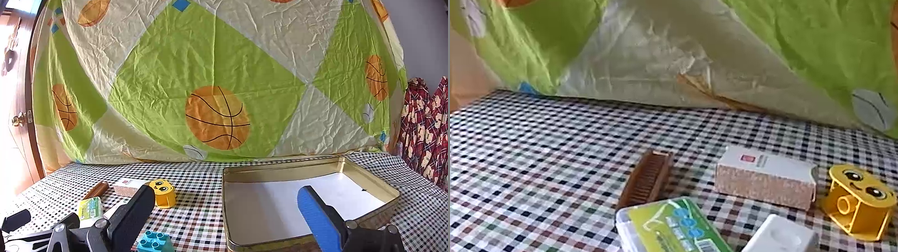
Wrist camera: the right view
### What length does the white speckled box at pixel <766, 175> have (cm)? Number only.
8.0

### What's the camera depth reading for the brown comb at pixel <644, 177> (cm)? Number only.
29.7

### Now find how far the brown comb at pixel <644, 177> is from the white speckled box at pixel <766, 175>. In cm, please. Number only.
9.3

